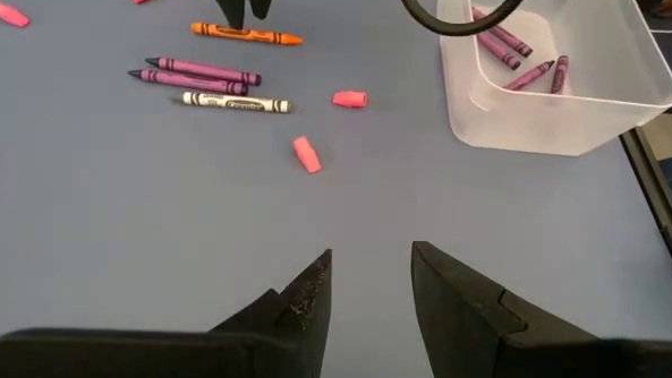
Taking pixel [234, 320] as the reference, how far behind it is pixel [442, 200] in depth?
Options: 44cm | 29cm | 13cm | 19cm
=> 19cm
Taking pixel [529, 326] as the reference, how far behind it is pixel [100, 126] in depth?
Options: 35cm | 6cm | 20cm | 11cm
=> 20cm
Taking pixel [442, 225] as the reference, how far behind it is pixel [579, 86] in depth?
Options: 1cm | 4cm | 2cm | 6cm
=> 6cm
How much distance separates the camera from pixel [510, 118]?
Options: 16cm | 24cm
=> 24cm
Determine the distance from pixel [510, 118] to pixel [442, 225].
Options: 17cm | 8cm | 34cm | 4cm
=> 8cm
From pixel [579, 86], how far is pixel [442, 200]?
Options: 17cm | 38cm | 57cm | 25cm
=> 17cm
